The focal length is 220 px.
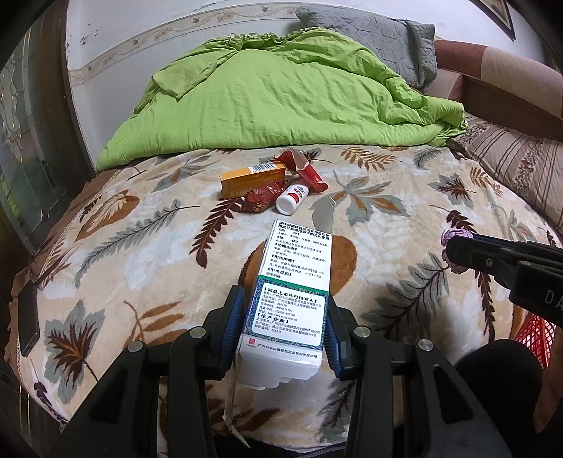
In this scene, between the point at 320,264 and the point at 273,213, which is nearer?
the point at 320,264

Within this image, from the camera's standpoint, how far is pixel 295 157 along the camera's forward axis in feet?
0.999

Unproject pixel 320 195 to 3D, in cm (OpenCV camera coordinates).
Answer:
(6.6, -6.3, 34.7)

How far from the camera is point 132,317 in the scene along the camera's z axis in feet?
0.572

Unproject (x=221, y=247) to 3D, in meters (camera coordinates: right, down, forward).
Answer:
(-0.071, 0.016, 0.257)

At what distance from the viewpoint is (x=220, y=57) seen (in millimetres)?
508

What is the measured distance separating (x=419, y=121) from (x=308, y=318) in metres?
0.759

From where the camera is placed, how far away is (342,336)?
3.01 inches

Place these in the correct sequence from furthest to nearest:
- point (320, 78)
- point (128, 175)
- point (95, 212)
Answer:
point (320, 78) > point (128, 175) > point (95, 212)

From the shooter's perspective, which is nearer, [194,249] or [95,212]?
[194,249]

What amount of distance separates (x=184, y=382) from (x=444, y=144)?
0.872m

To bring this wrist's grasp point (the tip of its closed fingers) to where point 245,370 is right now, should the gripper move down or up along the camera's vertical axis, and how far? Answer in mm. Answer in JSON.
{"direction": "down", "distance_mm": 22}

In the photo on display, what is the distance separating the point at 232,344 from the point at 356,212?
0.270m

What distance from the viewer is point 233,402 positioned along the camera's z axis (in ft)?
0.422

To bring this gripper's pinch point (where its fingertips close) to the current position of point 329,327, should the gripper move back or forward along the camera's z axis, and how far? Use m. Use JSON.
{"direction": "back", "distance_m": 0.044}

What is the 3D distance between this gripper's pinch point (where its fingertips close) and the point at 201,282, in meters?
0.119

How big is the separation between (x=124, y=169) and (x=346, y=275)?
2.139 feet

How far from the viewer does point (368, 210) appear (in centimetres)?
30.7

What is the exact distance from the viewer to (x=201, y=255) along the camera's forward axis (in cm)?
24.5

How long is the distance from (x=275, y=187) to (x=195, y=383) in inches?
11.13

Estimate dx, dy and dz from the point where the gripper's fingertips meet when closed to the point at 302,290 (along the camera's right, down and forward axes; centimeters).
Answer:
(1.0, -0.9, -3.4)

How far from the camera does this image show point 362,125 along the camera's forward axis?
538 millimetres

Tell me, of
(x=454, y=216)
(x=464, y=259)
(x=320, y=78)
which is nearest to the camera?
(x=464, y=259)

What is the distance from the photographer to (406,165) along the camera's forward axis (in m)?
0.436

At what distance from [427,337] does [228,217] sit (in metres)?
0.291

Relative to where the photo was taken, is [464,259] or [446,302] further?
[446,302]

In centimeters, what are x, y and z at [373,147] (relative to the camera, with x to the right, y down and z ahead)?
(25.6, -23.7, 52.0)
